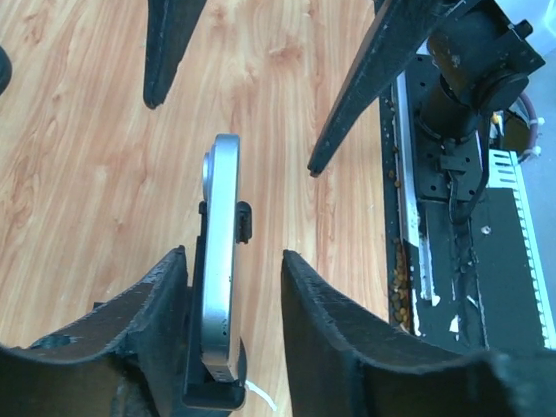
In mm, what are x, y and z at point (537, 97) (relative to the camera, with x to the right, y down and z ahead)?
(311, -134, 548)

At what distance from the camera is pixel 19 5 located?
0.524 metres

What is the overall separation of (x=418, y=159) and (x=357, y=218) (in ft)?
0.325

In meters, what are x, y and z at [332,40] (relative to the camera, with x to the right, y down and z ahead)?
(0.068, -0.213, 0.555)

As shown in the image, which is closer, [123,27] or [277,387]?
[277,387]

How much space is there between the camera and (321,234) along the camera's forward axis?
43.4 cm

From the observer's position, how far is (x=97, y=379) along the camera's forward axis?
4.8 centimetres

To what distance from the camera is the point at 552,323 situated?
420 mm

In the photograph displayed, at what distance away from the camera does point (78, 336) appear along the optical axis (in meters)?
0.073

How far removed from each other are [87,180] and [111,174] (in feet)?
0.082

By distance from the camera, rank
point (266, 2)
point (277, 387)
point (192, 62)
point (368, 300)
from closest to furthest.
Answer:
1. point (277, 387)
2. point (368, 300)
3. point (192, 62)
4. point (266, 2)

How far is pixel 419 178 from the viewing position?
0.468 meters

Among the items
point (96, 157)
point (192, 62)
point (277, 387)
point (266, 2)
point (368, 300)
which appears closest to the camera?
point (277, 387)

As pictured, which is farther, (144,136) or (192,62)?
(192,62)

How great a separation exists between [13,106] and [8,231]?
0.155 meters

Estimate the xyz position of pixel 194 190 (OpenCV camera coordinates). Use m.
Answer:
(-0.086, -0.018, 0.438)

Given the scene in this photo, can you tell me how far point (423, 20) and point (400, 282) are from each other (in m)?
0.322

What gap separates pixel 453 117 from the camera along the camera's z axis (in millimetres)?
461

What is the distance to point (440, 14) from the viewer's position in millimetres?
148

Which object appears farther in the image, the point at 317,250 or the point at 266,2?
the point at 266,2

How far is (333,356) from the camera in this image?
0.072 m

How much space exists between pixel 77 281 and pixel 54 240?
4.9cm

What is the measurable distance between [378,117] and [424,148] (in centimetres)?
6.3
